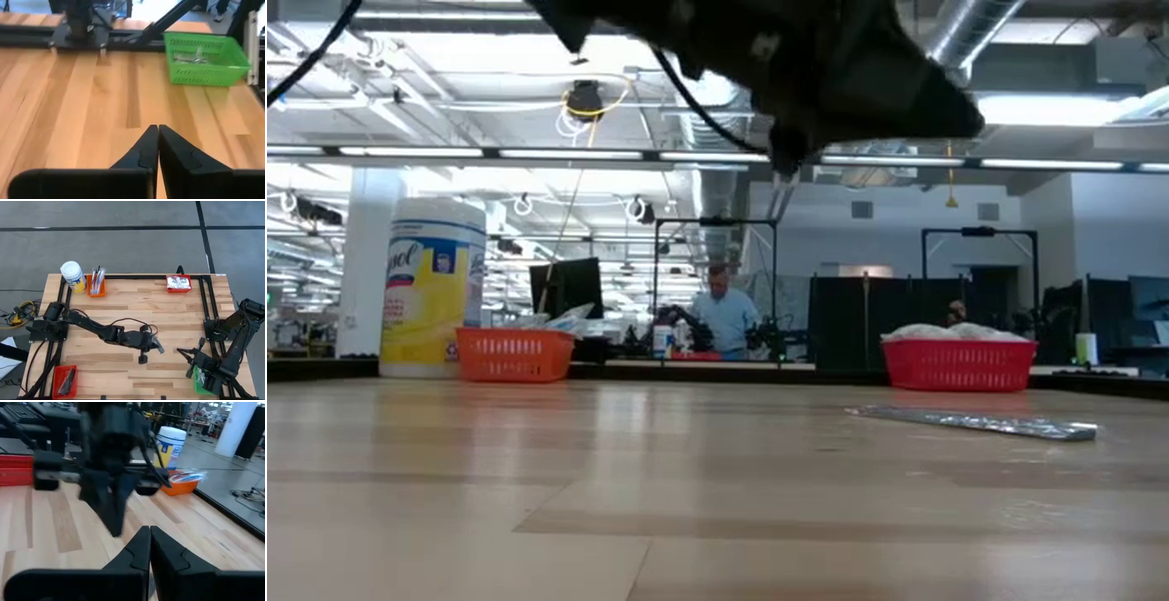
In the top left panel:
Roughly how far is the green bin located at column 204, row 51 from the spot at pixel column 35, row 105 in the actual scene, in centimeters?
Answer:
36.2 centimeters or so.
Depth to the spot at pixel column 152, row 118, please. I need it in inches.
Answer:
That's 11.7 inches.
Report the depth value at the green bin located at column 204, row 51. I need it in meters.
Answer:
Looks like 0.402 meters.
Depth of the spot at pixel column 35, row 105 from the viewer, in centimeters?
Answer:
It's roughly 31.0 centimeters from the lens.
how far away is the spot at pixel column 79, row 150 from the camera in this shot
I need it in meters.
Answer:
It's roughly 0.254 meters from the lens.
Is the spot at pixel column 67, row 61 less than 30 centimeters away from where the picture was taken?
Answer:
no
